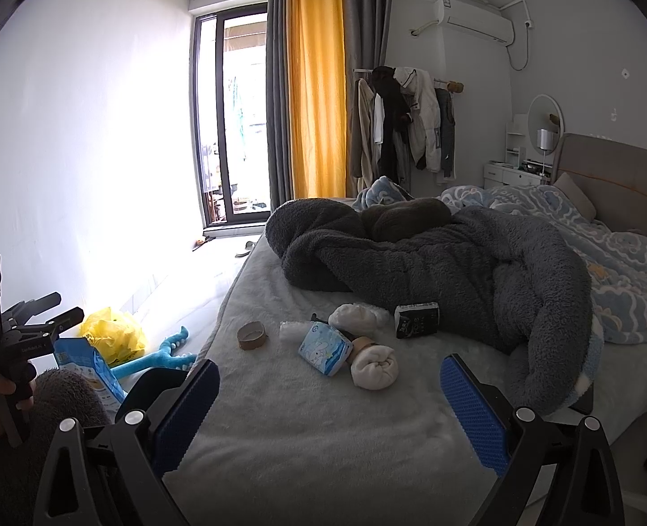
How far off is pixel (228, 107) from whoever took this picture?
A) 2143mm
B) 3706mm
A)
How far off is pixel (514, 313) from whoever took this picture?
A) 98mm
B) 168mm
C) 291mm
C)
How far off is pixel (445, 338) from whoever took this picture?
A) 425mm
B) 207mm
A)
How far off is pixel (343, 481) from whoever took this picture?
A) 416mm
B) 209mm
B)
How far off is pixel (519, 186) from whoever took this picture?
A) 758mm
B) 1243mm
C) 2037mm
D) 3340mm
B)
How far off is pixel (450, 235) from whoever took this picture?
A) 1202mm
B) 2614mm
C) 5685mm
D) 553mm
D)
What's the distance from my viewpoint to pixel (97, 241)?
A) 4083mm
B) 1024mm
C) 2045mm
B)
